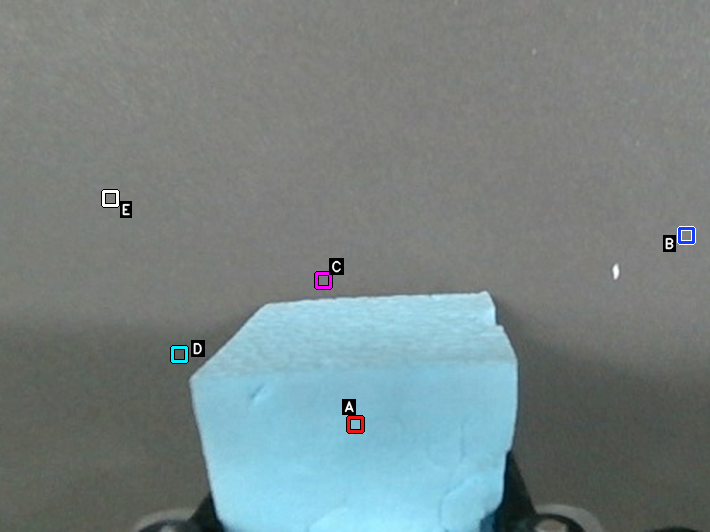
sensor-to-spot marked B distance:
6.7 inches
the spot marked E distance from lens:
7.2 inches
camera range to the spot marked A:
4.8 inches
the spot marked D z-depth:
7.3 inches
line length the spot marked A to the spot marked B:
4.2 inches
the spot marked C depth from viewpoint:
7.1 inches
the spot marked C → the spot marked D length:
1.7 inches
